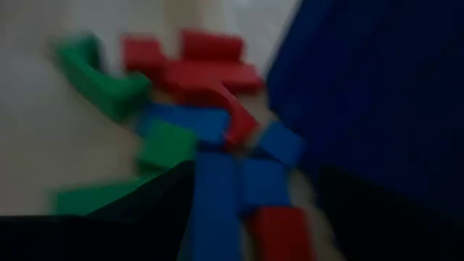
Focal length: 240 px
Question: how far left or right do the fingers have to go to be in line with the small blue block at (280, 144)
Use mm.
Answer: 24 millimeters to the right or so.

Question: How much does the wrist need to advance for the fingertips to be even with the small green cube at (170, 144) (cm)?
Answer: Roughly 3.6 centimeters.

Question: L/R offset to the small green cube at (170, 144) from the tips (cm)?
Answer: Close to 5.0 centimeters to the left.

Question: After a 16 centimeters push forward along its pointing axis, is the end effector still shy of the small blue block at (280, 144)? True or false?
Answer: False

